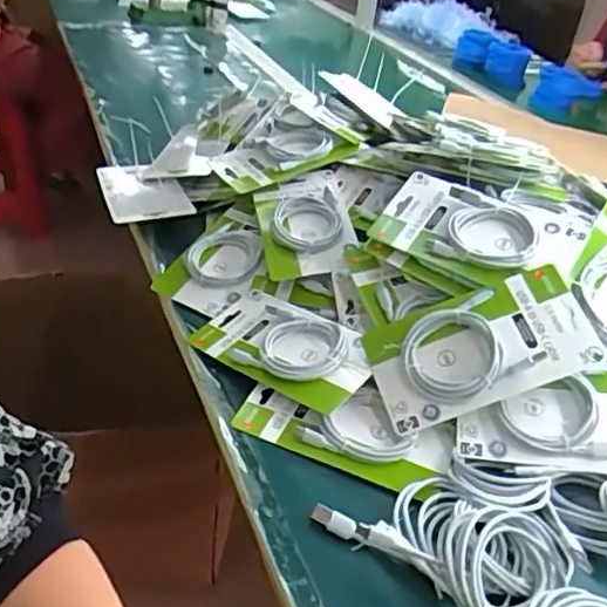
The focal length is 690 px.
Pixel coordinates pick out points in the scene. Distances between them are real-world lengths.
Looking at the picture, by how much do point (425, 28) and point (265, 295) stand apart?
1.51 metres

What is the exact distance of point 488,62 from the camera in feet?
5.61

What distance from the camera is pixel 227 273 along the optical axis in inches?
29.40

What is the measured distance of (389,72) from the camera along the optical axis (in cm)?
206.3

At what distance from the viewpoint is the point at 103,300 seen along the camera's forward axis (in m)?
1.80

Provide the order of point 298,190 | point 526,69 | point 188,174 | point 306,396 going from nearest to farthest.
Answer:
1. point 306,396
2. point 298,190
3. point 188,174
4. point 526,69

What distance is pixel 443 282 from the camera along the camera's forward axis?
0.64 m

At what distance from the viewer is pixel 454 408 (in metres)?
0.57

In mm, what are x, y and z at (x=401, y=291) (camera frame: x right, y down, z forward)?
(93, -12, 658)

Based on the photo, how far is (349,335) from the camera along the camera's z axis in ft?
2.08

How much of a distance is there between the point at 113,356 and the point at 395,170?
4.092 feet

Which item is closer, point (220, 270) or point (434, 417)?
point (434, 417)

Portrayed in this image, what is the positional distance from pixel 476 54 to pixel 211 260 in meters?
1.30

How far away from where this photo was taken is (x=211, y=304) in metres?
0.71

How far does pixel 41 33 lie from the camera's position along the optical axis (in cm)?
229.0

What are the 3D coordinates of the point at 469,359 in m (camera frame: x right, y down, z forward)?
(0.137, 0.046, 0.572)

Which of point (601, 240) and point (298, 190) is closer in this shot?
point (601, 240)

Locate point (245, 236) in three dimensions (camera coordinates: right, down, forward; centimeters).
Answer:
(-6.5, -7.6, 77.1)

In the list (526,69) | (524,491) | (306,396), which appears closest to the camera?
(524,491)

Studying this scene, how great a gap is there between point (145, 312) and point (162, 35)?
701 millimetres

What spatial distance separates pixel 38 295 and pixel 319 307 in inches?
54.87

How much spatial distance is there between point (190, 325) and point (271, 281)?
94 millimetres

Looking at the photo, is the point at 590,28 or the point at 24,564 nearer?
the point at 24,564
